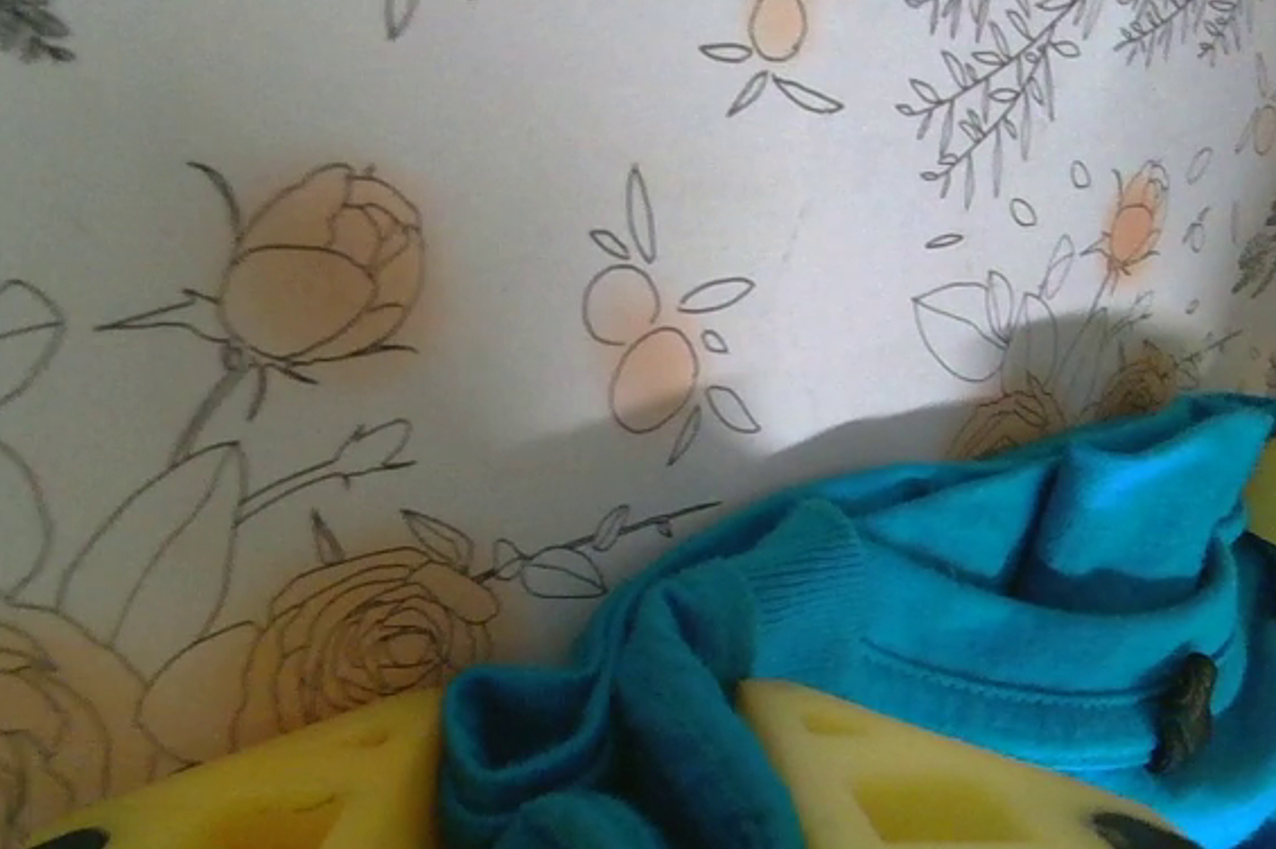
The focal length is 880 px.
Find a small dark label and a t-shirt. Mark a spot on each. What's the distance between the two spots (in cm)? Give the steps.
Small dark label: at (1191, 705), depth ~ 12.8 cm
T-shirt: at (1026, 588), depth ~ 12.9 cm
Difference in the image plane ~ 2.9 cm
Depth difference = 12.9 - 12.8 = 0.1 cm
Straight-line distance = sqrt(difference in the image plane**2 + depth difference**2) = sqrt(2.9**2 + 0.1**2) = 2.9 cm
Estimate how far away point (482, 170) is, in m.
0.08
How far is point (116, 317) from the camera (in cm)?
6.9
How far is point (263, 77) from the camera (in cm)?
7.1
